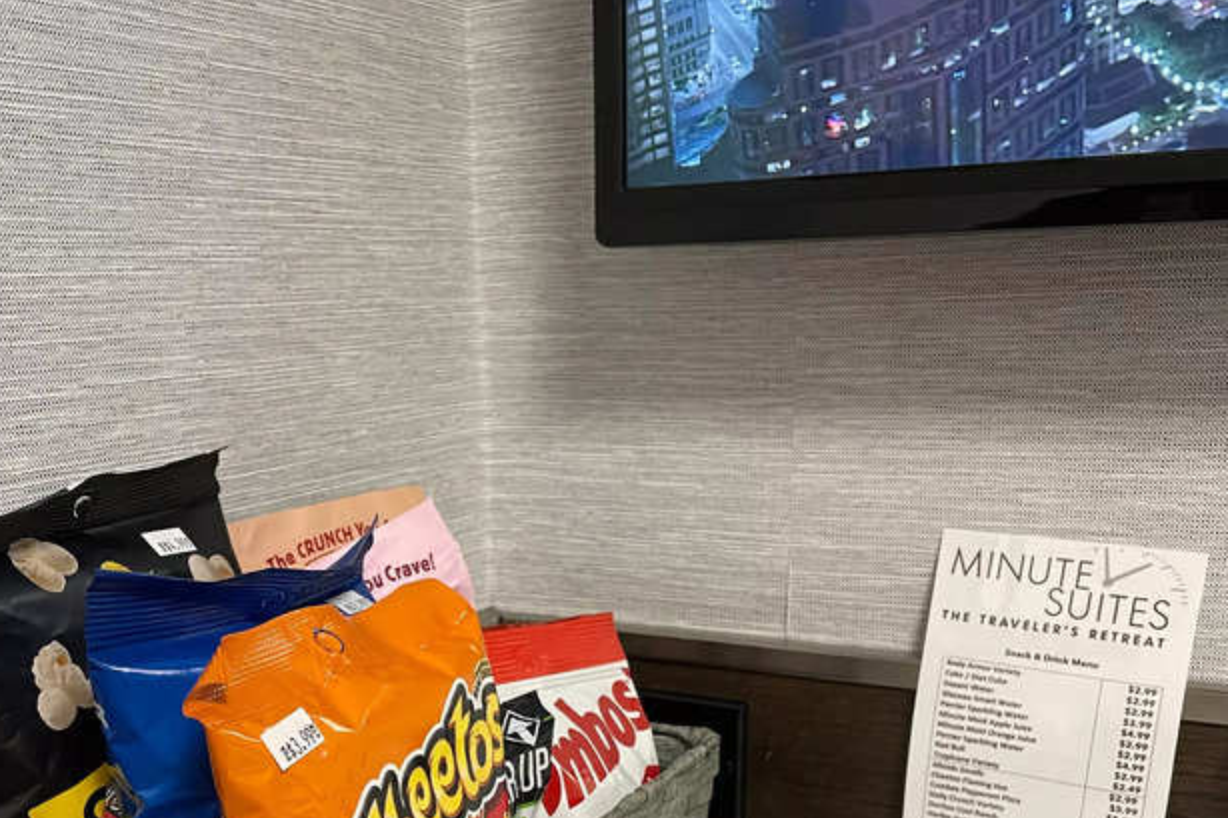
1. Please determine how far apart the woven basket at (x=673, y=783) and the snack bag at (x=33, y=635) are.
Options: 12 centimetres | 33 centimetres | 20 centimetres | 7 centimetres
33 centimetres
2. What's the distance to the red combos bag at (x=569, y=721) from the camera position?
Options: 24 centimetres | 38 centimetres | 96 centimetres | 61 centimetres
96 centimetres
